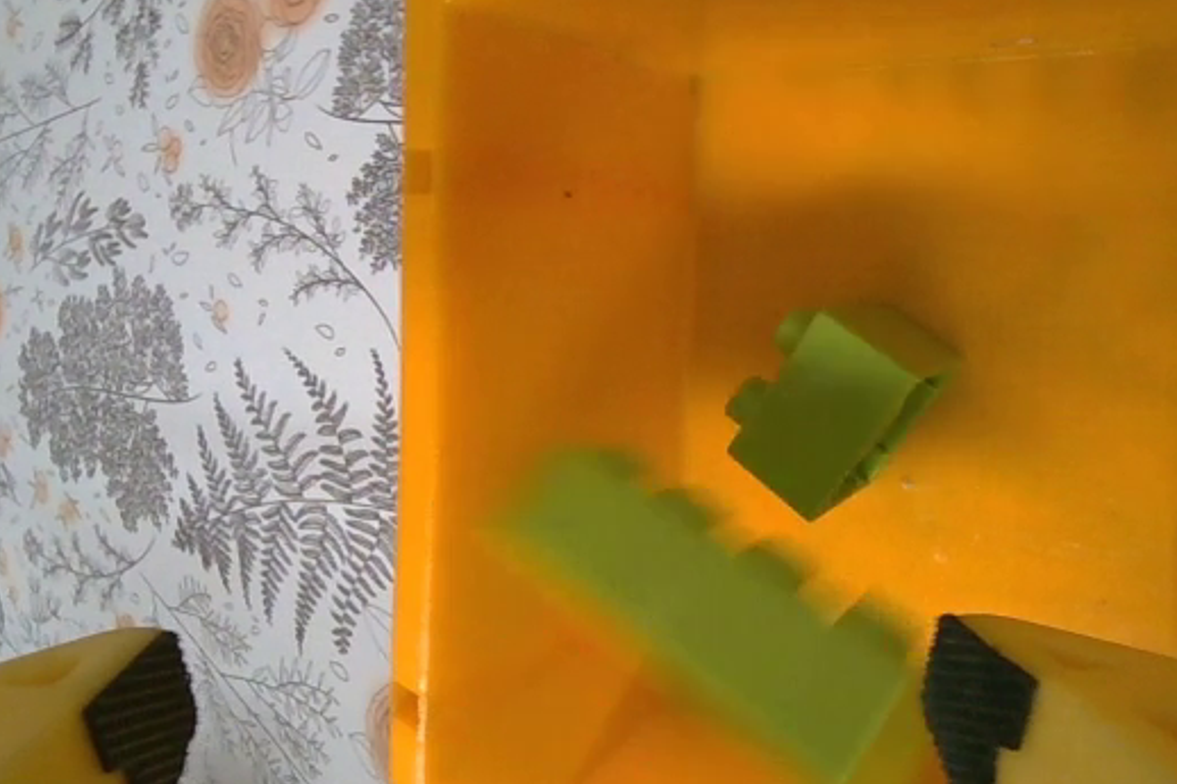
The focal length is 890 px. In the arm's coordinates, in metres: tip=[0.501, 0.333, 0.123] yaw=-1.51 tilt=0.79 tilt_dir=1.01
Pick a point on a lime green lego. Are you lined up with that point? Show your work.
Lime green lego: at (864, 371)
Where the gripper would land, going straight down: (765, 557)
Error right in the image: about 0.009 m
Error up in the image: about 0.027 m
Image right, in the arm's axes = (cos(yaw), sin(yaw)) = (cos(-1.51), sin(-1.51)) = (0.061, -0.998)
Image up, in the arm's axes = (-sin(yaw), cos(yaw)) = (0.998, 0.061)
Move = error right * image right + error up * image up = 0.009 * (0.061, -0.998) + 0.027 * (0.998, 0.061) = (0.027, -0.007) m
Goal = tip + move = (0.501, 0.333) + (0.027, -0.007) = (0.528, 0.326) m
Distance to move = sqrt(0.027^2 + (-0.007)^2) = 0.028 m
Lined up (within 0.02 m)? 0.028 >= 0.02, so no
